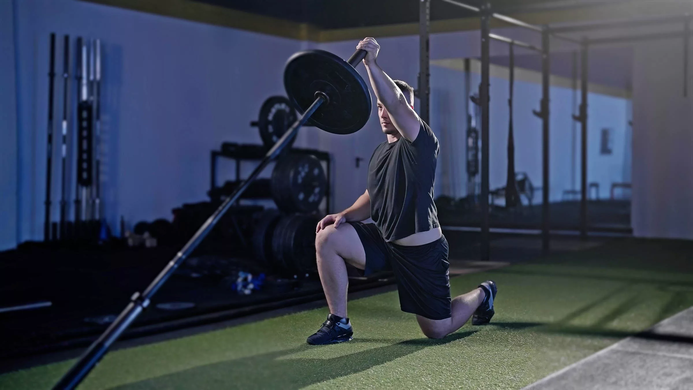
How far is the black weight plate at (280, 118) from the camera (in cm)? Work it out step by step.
Edges: (290, 101), (259, 133)
Actual span ≈ 34.0 cm
Apparent span = √((290 − 259)² + (133 − 101)²) = 45 px
Focal length ≈ 660 px
Depth = focal length × actual span ÷ apparent span = 660 × 34.0 ÷ 45 = 498.7 cm
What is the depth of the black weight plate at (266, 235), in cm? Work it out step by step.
Edges: (272, 209), (263, 265)
Actual span ≈ 34.5 cm
Apparent span = √((272 − 263)² + (265 − 209)²) = 57 px
Depth = focal length × actual span ÷ apparent span = 660 × 34.5 ÷ 57 = 399.5 cm
